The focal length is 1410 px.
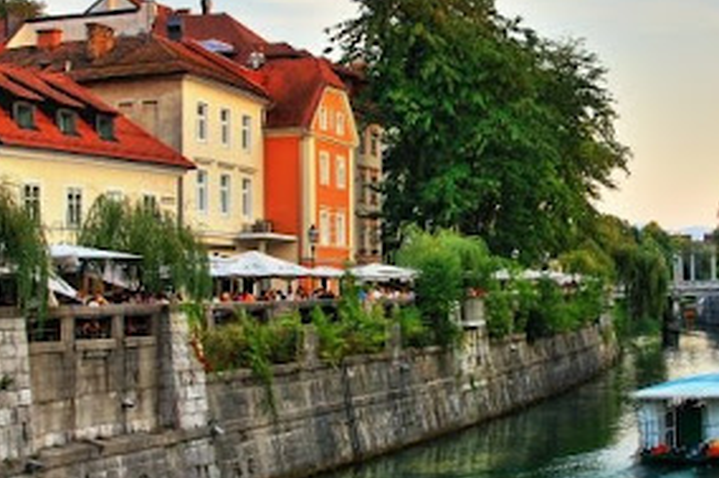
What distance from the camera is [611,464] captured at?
32298 mm

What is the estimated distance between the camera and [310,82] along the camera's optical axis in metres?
55.6

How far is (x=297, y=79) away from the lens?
56094 millimetres

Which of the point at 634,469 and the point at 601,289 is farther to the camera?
the point at 601,289

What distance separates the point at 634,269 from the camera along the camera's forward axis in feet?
250

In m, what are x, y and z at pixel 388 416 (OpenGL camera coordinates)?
(0.75, -4.48, -35.92)

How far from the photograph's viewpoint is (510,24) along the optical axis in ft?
185

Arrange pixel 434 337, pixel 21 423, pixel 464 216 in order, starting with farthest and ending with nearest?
pixel 464 216, pixel 434 337, pixel 21 423

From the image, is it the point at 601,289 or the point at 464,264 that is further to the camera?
the point at 601,289

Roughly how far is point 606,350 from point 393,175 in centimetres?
1700

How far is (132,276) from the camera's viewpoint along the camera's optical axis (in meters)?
31.4

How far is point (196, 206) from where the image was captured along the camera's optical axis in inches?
1923

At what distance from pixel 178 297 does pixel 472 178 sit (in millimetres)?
22119

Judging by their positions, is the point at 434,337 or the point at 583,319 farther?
the point at 583,319

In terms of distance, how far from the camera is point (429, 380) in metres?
39.2

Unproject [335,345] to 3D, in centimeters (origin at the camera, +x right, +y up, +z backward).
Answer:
(-55, -251, -3369)

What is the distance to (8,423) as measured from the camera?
74.8 ft

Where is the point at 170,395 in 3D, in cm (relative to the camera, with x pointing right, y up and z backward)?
(-356, -298, -2743)

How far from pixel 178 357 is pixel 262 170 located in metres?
26.5

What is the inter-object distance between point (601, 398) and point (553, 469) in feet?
59.7

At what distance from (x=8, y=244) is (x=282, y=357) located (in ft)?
31.1

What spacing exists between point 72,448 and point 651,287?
185 ft

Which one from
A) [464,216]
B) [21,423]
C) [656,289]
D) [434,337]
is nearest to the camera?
[21,423]
